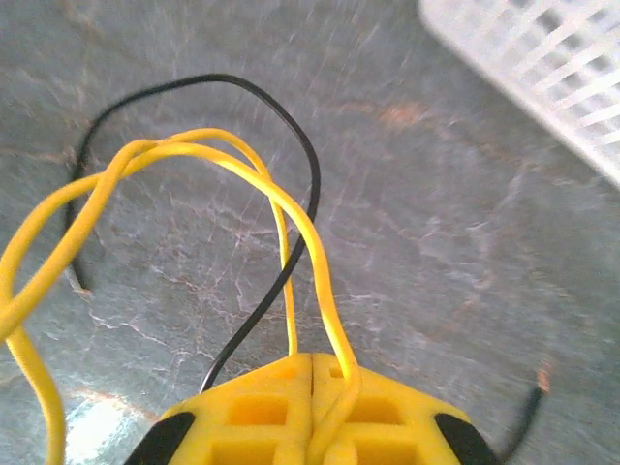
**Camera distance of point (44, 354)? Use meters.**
0.157 m

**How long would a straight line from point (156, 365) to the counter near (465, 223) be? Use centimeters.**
14.8 cm

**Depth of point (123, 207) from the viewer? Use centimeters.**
16.6 cm

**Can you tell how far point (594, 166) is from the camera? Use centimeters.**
17.5 cm

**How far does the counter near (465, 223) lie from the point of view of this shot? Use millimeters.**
170 mm

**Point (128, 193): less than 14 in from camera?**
yes

